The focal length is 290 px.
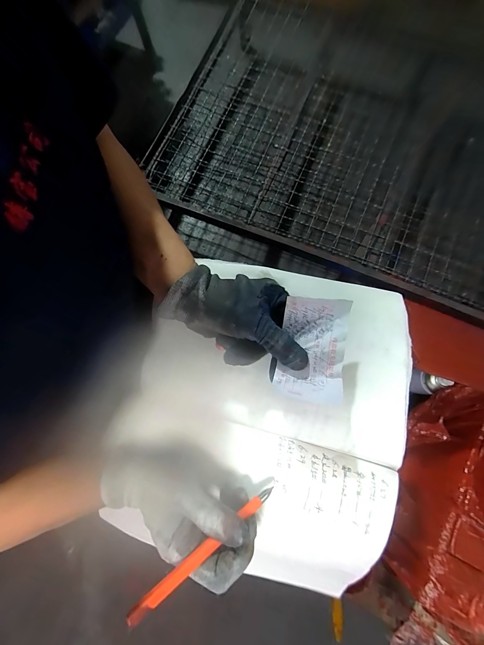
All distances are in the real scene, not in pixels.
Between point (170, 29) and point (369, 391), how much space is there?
1191mm

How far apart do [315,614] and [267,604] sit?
0.112 m

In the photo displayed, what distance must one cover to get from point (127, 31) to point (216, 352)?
3.945 ft

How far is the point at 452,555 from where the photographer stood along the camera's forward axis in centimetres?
44.8

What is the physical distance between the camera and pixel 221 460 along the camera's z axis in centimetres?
31.6

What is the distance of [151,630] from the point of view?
66.5cm

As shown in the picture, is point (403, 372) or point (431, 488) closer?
point (403, 372)

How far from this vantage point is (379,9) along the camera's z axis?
542 mm

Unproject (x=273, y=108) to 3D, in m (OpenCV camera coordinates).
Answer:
(0.090, -0.610, 0.838)

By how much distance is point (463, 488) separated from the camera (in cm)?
46.6

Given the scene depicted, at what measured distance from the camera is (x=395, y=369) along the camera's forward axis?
300 millimetres

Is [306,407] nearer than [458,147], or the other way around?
[306,407]

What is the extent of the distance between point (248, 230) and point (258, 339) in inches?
19.33

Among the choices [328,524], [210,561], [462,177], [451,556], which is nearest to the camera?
[210,561]

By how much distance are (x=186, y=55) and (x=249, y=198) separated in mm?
581

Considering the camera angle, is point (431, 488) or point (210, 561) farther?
point (431, 488)

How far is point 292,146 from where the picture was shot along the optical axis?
776 mm

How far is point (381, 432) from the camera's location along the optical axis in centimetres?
29.3

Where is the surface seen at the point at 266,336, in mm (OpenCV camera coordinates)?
(22, 12, 264)

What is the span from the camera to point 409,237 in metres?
0.713

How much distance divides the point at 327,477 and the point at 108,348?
26.2cm

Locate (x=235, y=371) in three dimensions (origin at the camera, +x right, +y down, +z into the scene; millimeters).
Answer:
(-7, 56, 339)

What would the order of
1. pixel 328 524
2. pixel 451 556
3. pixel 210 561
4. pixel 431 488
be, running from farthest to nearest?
1. pixel 431 488
2. pixel 451 556
3. pixel 328 524
4. pixel 210 561
